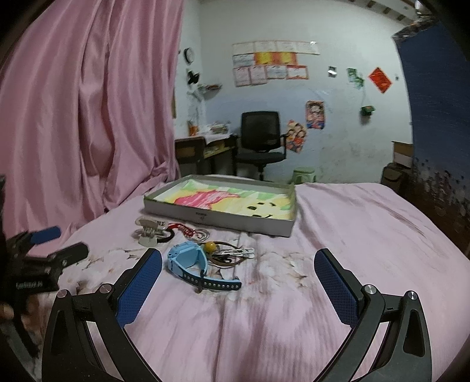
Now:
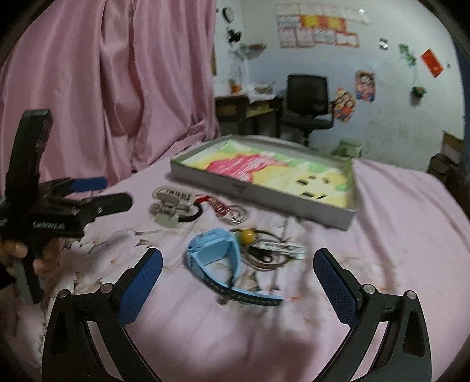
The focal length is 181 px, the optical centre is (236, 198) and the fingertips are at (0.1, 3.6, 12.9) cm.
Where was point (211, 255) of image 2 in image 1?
[186, 261]
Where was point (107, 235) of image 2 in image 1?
[100, 254]
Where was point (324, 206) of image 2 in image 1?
[269, 220]
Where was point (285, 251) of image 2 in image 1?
[239, 253]
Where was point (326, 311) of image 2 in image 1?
[275, 285]
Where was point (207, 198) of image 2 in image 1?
[177, 225]
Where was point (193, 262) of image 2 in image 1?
[173, 265]
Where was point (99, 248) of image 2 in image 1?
[96, 263]
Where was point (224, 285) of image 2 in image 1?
[198, 276]
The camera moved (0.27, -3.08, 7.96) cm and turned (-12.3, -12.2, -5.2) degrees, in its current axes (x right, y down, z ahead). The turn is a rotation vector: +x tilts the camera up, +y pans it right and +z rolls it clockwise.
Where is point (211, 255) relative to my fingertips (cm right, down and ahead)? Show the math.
Same point in image 1: (186, 261)
Lens distortion: small
Without the rotation = (186, 261) rotated by (12.3, 12.2, 5.2) degrees = (224, 216)
Shift in y = 216 - 255 = -39 px
Pixels from centre = 216 - 198 = 18 px
Depth = (focal length · move down - pixels from centre · move ahead) / shift = (181 · (-3.08) - 18 · 7.96) / (-39) = (-557.48 - 143.28) / (-39) = -700.76 / (-39) = 18.0 cm
Right of the camera ≈ -2.5 cm
Down from the camera ≈ 5.9 cm
Offset = (right, down, depth) - fingertips = (-2.5, 5.9, 18.0) - (0.1, 3.6, 12.9) = (-2.6, 2.3, 5.1) cm
Would closing now pinch that exact spot? no
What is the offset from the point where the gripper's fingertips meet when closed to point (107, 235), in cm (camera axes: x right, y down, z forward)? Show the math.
Same point in image 1: (100, 254)
Lens distortion: too large to triangulate
Depth ≈ 19.2 cm
Right of the camera ≈ -17.2 cm
Down from the camera ≈ 5.0 cm
Offset = (right, down, depth) - fingertips = (-17.2, 5.0, 19.2) - (0.1, 3.6, 12.9) = (-17.3, 1.4, 6.3) cm
Would closing now pinch that exact spot? no
